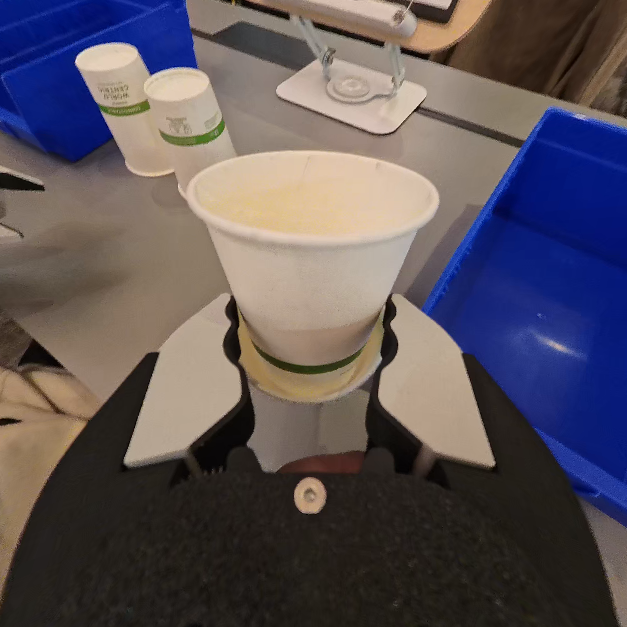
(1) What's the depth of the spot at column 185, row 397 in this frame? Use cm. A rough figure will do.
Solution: It's 7 centimetres away.
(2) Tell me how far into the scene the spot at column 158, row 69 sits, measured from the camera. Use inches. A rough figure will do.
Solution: Roughly 16 inches from the viewpoint.
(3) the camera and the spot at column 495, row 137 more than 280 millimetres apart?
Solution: Yes
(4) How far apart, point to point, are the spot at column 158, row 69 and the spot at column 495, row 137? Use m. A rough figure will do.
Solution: I get 0.52 metres.
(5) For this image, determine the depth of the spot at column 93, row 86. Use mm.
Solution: Roughly 278 millimetres.
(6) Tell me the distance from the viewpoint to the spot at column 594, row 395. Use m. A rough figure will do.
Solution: 0.23 metres from the camera.
